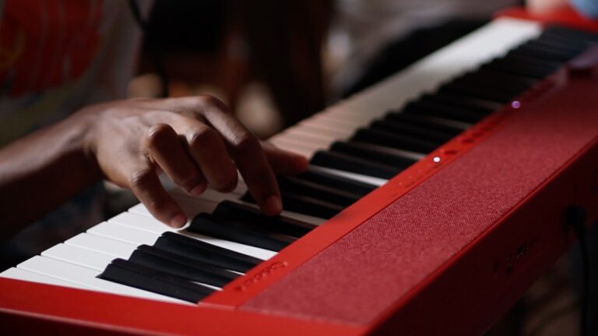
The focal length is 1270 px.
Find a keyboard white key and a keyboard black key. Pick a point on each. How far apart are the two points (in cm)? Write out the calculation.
Keyboard white key: pixel (154, 236), depth ~ 88.2 cm
Keyboard black key: pixel (153, 281), depth ~ 81.2 cm
Difference in the image plane ~ 2.6 cm
Depth difference = 88.2 - 81.2 = 7.0 cm
Total distance = sqrt(difference in the image plane**2 + depth difference**2) = sqrt(2.6**2 + 7.0**2) = 7.5 cm
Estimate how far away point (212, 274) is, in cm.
82.1
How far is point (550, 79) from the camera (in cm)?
120.8
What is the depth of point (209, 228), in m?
0.888
